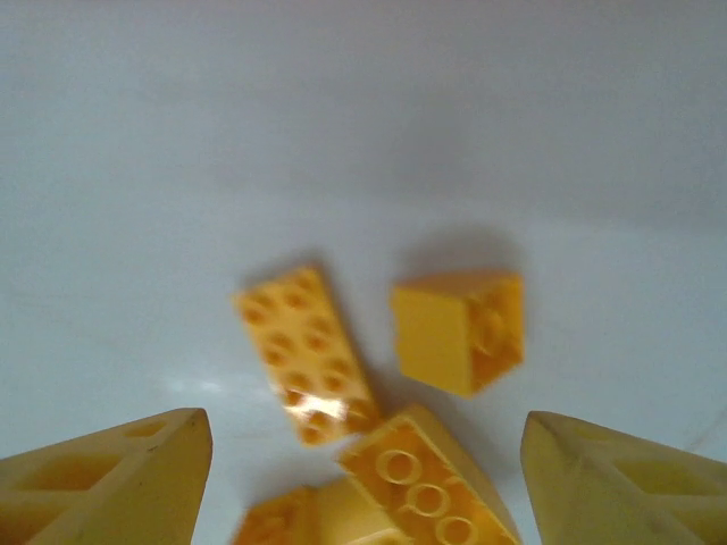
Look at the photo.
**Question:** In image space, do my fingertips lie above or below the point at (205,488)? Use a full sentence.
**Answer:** In the image, the fingertips are above the point at (205,488).

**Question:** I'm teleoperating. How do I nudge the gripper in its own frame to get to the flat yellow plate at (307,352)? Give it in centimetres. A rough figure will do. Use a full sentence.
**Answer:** It's 2 cm left, 2 cm down and 6 cm forward in the gripper's frame.

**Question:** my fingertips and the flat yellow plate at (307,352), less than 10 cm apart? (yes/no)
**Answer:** yes

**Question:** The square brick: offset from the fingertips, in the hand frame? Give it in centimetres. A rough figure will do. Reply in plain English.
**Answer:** 3 cm right, 0 cm up and 4 cm forward to reach the square brick.

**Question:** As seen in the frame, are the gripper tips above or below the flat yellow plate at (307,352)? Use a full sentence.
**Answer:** In the frame, the gripper tips are below the flat yellow plate at (307,352).

